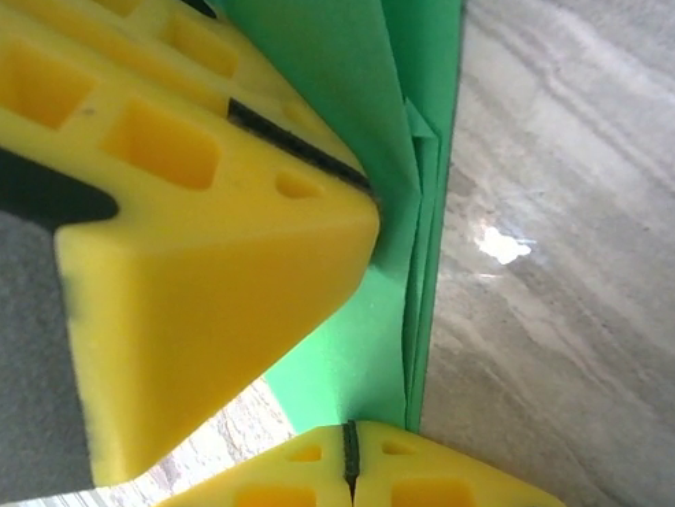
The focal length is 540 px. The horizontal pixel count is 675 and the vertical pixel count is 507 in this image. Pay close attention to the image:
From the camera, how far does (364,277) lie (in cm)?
7.9

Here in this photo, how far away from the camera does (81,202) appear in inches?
1.53

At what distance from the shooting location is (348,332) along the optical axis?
0.084m

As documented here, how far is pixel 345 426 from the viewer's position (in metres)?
0.087

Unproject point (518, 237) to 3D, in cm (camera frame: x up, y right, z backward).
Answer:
(0.2, 2.1, -6.3)

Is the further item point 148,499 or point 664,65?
point 148,499

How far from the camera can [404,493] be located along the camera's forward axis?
70 millimetres

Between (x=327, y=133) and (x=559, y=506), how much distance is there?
54 millimetres

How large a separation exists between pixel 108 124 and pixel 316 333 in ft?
0.171

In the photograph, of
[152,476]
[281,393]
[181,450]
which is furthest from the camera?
[152,476]

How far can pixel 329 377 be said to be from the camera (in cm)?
9.1

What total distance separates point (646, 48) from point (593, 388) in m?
0.038

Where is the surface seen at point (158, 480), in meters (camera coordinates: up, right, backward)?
(-0.072, -0.057, -0.171)

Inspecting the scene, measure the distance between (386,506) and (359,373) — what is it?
25 mm

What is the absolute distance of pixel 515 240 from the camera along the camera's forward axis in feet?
0.207

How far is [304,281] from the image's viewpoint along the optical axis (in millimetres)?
61

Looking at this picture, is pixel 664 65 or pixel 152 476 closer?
pixel 664 65

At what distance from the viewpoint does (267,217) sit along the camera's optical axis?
0.051 m

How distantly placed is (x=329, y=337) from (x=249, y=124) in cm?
4.0

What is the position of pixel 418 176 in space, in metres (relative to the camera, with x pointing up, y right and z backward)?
(0.010, 0.010, -0.067)

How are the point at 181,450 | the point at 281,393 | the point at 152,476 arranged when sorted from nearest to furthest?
the point at 281,393
the point at 181,450
the point at 152,476

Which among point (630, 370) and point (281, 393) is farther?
point (281, 393)

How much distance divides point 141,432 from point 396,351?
39 millimetres
